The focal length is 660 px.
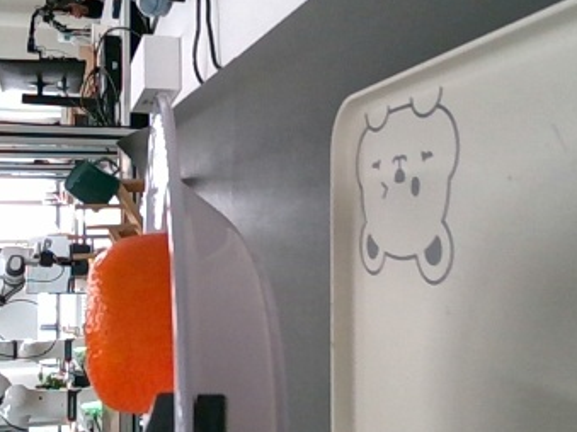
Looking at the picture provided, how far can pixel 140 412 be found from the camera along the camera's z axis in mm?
222

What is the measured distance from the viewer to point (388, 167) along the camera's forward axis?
39.5 cm

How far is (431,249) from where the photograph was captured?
0.351 metres

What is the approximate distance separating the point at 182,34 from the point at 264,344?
996mm

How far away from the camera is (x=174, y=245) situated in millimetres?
166

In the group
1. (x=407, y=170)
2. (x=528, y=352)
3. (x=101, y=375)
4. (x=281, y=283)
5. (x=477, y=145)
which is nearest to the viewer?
(x=101, y=375)

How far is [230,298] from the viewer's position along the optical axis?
17.8cm

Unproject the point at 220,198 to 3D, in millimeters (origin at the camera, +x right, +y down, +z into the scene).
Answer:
(-84, -22, 798)

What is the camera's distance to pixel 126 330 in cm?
21.3

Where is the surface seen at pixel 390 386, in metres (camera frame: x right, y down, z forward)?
(0.058, 0.099, 0.391)

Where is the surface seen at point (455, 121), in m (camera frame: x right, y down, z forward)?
(0.081, -0.046, 0.332)

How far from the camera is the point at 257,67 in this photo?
0.659 metres

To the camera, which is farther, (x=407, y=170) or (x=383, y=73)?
(x=383, y=73)

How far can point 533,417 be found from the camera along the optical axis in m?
0.277

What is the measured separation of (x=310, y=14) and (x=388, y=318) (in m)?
0.258

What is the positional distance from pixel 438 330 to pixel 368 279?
7.9cm

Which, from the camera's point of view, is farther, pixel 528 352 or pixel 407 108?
pixel 407 108

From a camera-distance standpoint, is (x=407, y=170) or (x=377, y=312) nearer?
(x=407, y=170)

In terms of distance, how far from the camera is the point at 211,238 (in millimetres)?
187

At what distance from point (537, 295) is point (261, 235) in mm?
381

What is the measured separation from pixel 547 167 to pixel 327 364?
256 mm

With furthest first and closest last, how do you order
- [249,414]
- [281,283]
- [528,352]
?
[281,283]
[528,352]
[249,414]

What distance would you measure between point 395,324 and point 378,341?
0.082 feet
